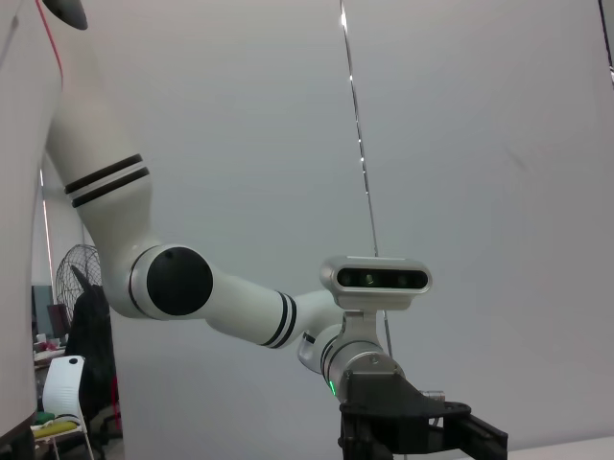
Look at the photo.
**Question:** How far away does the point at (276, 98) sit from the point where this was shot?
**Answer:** roughly 87.5 centimetres

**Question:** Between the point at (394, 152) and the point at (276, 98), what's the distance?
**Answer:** roughly 19.6 centimetres

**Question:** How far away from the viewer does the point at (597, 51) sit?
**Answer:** roughly 90.4 centimetres

